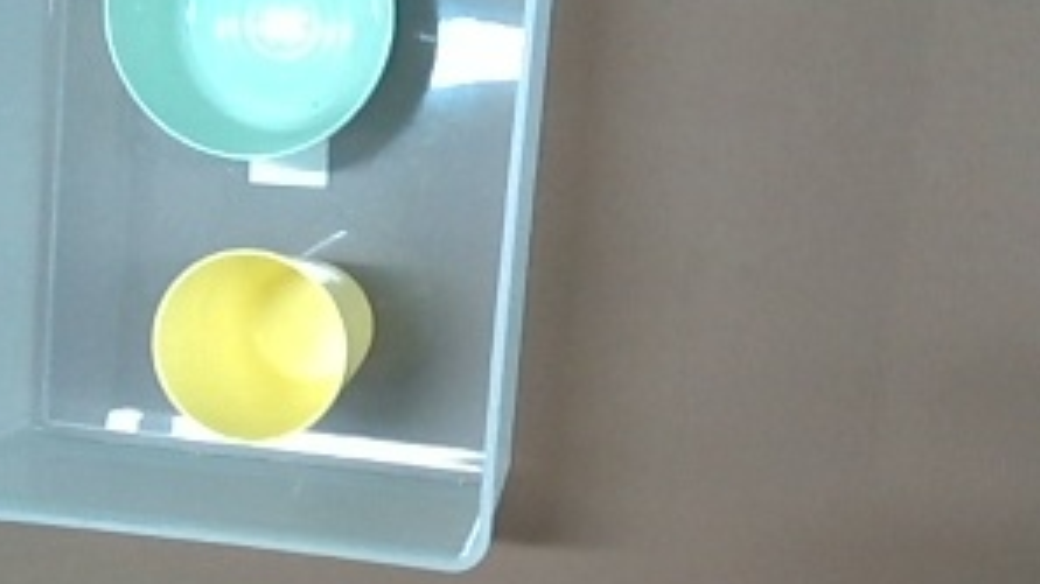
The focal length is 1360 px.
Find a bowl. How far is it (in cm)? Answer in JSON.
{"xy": [246, 5], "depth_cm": 59.3}
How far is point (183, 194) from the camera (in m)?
0.603
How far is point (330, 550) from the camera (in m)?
0.514
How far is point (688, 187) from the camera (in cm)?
59.4
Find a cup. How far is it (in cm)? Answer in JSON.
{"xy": [253, 351], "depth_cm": 57.4}
